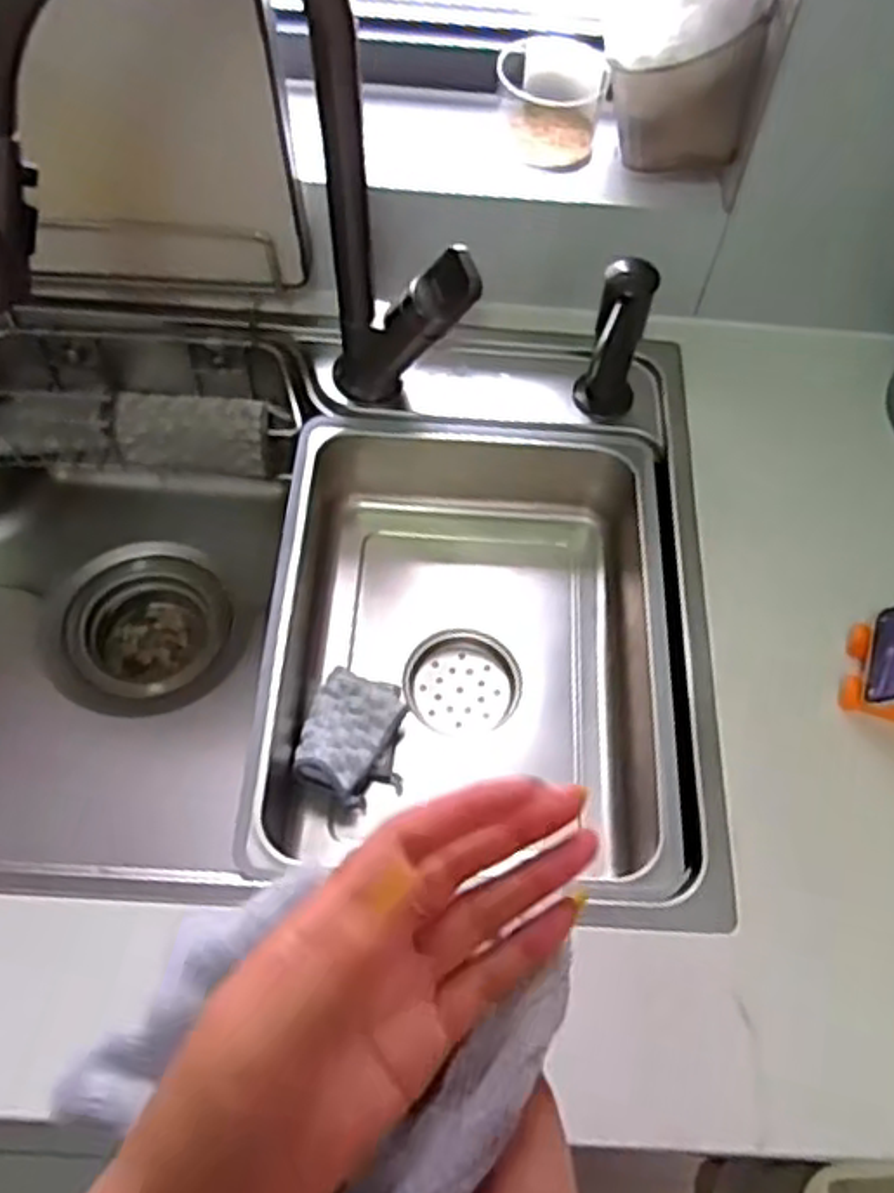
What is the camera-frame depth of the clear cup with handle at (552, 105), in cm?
75.5
